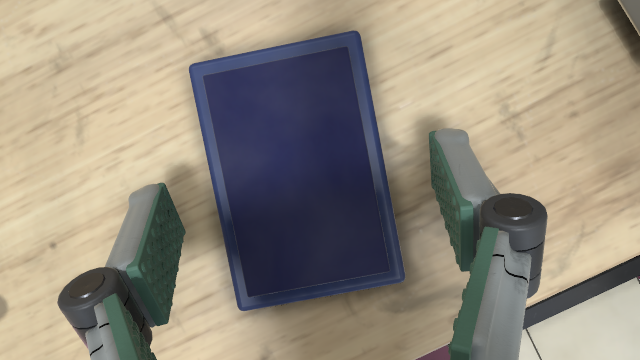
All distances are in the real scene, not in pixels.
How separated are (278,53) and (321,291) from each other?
10.3 centimetres

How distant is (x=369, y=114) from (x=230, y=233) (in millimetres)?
78

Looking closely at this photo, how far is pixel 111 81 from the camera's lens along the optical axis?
19.1 centimetres

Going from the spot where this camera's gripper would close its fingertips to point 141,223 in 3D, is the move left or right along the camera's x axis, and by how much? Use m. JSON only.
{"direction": "left", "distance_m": 0.051}

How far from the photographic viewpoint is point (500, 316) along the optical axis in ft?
0.290

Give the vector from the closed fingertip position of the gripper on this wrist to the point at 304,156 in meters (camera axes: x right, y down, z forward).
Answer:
(0.000, -0.014, 0.017)

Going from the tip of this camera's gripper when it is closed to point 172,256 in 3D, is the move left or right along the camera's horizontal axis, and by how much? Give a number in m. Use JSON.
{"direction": "left", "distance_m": 0.044}

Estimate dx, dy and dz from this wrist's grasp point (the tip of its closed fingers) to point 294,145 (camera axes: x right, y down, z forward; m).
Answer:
(-0.004, -0.019, 0.017)

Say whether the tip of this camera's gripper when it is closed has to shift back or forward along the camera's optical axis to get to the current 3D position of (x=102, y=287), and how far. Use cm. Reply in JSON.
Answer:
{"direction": "back", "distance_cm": 4.8}

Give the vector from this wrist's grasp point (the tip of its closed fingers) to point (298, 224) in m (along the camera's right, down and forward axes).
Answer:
(-0.002, 0.014, 0.018)

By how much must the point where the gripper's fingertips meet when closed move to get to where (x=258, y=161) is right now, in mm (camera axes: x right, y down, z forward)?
(-19, -12, 18)

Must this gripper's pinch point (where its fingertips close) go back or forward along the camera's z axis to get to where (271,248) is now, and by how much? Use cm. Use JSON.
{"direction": "forward", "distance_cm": 1.9}

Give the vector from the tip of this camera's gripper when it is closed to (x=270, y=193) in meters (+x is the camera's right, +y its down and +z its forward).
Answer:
(-0.014, 0.001, 0.018)

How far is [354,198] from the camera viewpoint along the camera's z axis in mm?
175

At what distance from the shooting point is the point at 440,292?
0.191 metres

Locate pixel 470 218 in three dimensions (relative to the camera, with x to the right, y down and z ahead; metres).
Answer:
(0.041, 0.011, 0.115)

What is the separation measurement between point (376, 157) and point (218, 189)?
0.225ft

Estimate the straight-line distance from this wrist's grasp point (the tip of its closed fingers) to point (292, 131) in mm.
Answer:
30

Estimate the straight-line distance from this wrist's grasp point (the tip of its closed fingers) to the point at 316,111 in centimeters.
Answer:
3.7

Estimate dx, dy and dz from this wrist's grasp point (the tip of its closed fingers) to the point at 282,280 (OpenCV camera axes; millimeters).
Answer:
(-9, 38, 20)
